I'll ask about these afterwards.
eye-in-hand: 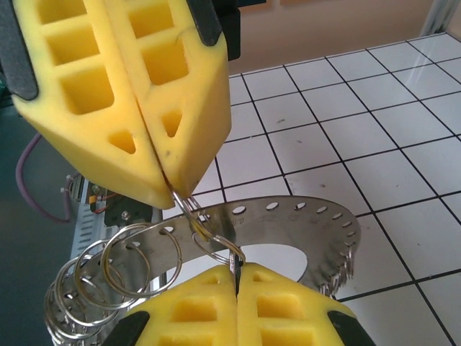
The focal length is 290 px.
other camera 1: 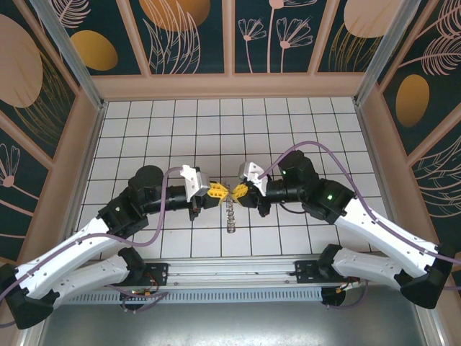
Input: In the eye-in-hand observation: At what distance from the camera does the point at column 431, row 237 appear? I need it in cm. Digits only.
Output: 37.0
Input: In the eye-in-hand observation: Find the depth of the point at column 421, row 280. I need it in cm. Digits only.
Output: 33.9
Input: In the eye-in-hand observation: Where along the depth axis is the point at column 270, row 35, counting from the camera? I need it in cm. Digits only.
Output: 66.5
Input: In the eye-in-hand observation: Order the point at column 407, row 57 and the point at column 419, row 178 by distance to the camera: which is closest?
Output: point at column 419, row 178
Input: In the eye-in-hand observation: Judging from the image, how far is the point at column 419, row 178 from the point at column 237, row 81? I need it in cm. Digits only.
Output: 40.0
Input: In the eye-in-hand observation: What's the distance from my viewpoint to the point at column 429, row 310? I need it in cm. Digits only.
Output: 31.9
